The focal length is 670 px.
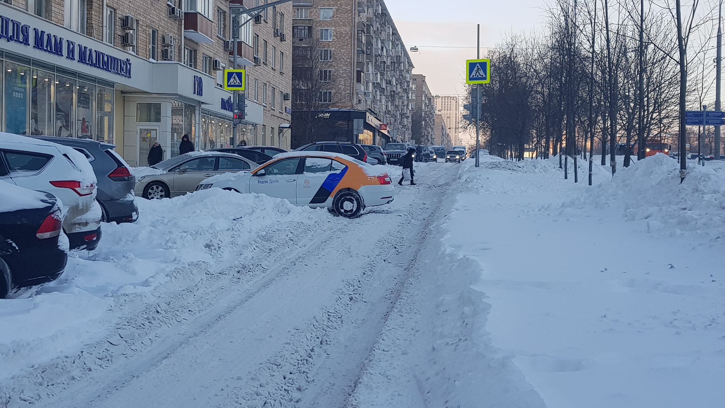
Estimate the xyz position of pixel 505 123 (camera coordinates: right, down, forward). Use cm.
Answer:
(1034, -579, 4872)

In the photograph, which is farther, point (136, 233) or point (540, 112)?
point (540, 112)

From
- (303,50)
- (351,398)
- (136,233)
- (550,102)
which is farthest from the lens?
(303,50)

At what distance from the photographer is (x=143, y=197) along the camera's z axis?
648 inches

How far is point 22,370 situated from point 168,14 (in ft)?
94.0

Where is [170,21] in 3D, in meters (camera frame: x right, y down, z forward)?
(-8.87, -8.40, 31.11)

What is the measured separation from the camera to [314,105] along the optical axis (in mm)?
48938

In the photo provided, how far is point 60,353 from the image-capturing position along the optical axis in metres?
5.03

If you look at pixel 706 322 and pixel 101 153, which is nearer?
pixel 706 322

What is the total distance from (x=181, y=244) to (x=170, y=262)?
103 cm

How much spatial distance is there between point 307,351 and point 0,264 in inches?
109

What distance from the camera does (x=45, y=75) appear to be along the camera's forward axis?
21.7 m

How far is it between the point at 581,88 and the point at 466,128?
27778mm

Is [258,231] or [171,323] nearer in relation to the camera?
[171,323]

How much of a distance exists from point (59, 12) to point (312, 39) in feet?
147

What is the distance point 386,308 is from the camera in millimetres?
6750

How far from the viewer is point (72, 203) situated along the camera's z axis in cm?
806

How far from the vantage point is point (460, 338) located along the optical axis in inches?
200

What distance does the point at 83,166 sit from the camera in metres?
8.38

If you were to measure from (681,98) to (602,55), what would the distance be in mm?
10683

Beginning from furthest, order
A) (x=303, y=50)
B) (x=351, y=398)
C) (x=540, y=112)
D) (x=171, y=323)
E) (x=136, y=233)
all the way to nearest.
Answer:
(x=303, y=50) → (x=540, y=112) → (x=136, y=233) → (x=171, y=323) → (x=351, y=398)

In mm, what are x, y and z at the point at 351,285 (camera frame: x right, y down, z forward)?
(-128, 934, 7750)

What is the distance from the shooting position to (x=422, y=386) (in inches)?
178
